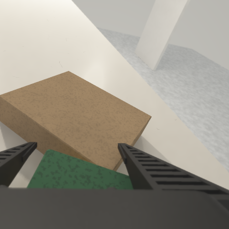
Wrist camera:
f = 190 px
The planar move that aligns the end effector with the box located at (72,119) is 0.006 m to the left and 0.017 m up.
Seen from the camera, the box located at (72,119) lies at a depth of 0.174 m.
